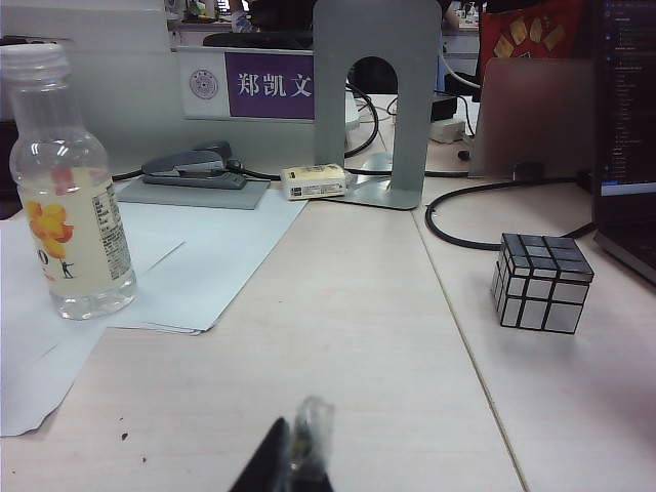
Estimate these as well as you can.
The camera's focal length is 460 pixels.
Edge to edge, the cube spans 73 mm.
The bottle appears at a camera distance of 322 mm.
